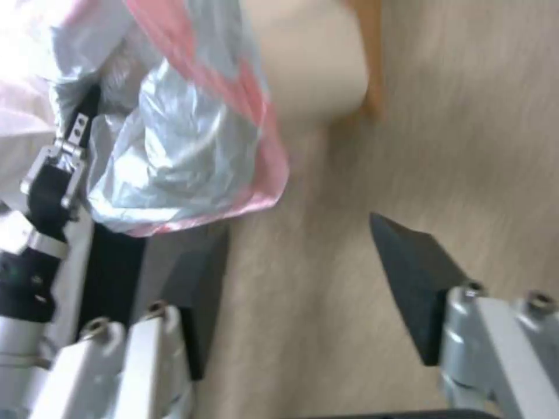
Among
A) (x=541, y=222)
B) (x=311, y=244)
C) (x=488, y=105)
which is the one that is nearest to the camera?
(x=541, y=222)

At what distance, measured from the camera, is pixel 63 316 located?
48.1cm

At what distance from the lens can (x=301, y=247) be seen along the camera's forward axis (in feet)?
2.024

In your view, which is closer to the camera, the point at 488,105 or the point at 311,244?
the point at 488,105

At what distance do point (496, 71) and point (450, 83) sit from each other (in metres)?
0.069

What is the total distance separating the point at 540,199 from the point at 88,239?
74.1cm

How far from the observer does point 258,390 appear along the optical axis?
0.594m

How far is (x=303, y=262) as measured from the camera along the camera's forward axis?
606 millimetres

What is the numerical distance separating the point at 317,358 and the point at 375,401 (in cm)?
11.6

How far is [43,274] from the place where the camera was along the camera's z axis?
277 millimetres

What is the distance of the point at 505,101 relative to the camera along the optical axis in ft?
1.515

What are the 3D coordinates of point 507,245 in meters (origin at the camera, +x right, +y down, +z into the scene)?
(0.332, 0.040, 0.411)

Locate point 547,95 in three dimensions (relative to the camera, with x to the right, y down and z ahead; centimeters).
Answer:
(40.7, -13.0, 43.1)

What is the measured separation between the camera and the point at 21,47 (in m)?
0.502

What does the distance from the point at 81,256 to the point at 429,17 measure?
761 mm

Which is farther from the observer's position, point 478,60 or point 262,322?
point 262,322

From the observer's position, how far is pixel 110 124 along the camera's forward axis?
265mm
